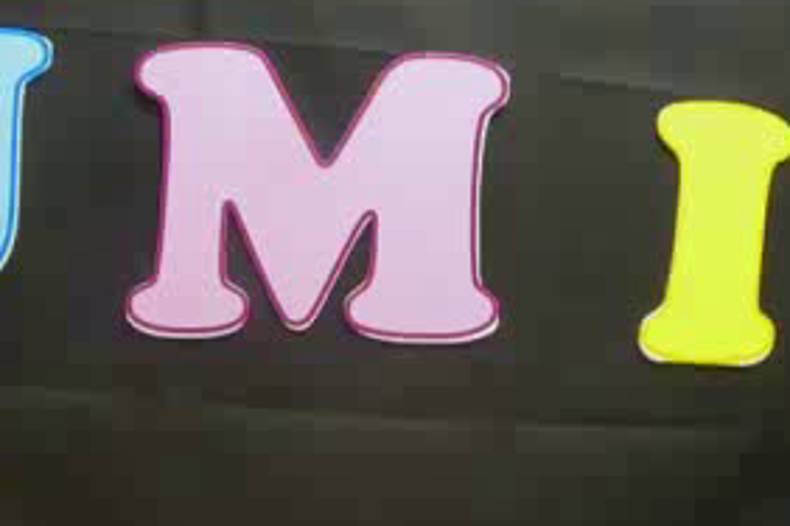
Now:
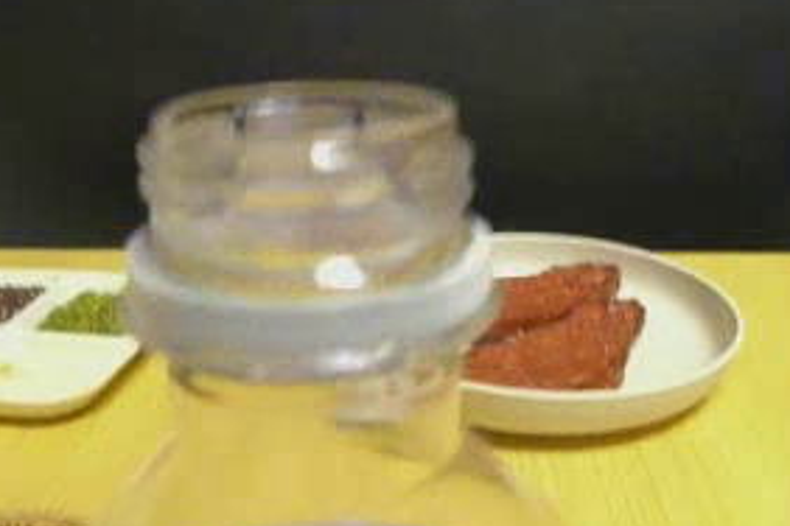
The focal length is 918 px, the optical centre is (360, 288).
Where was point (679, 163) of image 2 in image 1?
out of view
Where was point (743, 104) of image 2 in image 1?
out of view
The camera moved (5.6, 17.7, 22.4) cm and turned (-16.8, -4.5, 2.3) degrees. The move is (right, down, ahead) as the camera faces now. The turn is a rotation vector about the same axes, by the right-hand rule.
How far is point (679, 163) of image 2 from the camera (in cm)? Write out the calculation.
Same point in image 1: out of view, so can't triangulate
Depth by eye ≈ 67.7 cm
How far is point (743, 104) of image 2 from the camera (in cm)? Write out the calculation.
Same point in image 1: out of view, so can't triangulate
Depth by eye ≈ 66.1 cm
